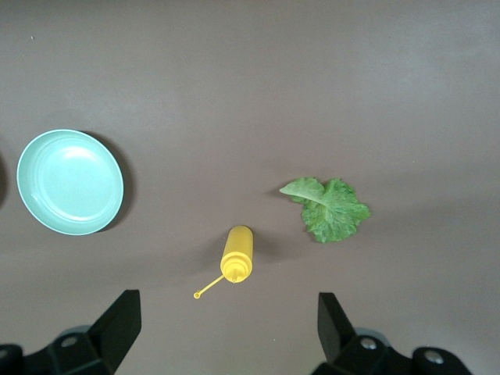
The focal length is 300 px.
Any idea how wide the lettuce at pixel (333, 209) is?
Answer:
10.8 centimeters
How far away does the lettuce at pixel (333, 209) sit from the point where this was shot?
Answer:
55.1 centimeters
